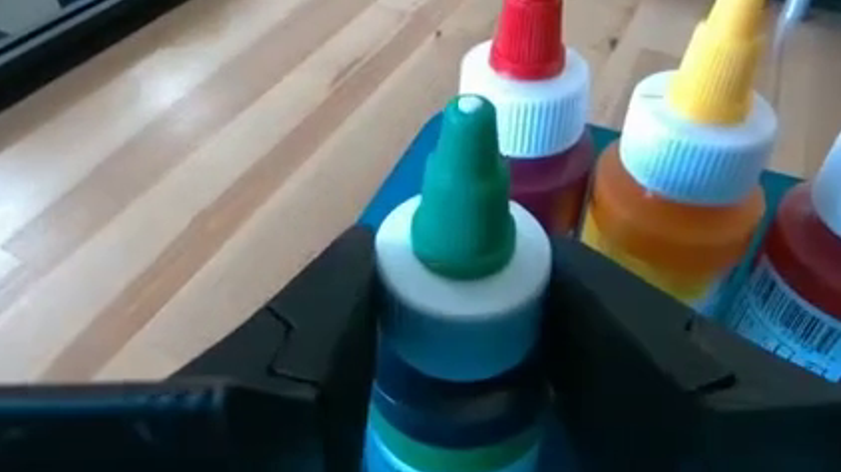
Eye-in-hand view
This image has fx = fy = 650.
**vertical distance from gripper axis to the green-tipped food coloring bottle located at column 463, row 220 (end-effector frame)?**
Shift 0.019 metres up to line up.

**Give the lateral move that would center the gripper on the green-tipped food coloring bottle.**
It's 0.004 metres left.

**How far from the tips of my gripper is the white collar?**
The fingertips are 0.024 metres from the white collar.

